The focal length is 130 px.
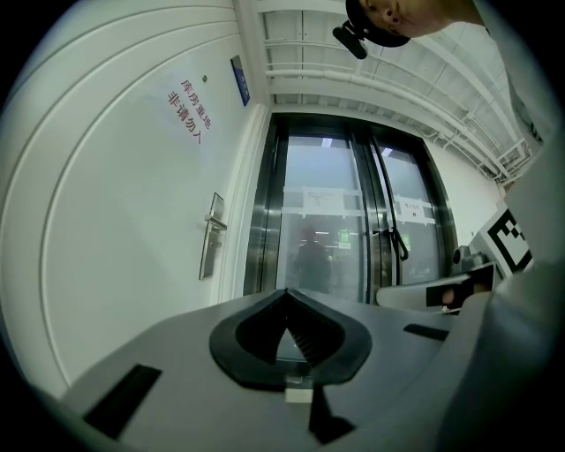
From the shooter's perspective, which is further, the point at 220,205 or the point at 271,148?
the point at 271,148

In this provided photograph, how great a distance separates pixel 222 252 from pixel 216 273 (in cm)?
8.7

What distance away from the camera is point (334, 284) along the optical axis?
821 millimetres

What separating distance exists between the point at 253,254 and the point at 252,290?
0.731 ft

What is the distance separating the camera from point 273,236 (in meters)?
0.933

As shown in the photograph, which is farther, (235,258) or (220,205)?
(235,258)

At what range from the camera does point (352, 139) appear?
3.487 ft

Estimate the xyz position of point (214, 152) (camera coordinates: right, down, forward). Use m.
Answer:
(-0.261, -0.280, 0.440)

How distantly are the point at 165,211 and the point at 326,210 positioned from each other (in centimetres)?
92.0

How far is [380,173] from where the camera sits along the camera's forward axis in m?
0.984

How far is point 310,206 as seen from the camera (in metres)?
0.973

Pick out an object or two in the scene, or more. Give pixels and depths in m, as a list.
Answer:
- lock (213,248): 0.476 m

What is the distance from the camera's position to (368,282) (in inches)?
31.13

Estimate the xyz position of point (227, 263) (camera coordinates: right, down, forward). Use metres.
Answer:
(-0.240, 0.163, 0.536)

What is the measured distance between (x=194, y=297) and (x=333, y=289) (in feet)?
2.606

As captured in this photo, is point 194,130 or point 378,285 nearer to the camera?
point 194,130

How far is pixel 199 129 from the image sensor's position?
0.331m

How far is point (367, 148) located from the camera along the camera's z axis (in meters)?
1.066
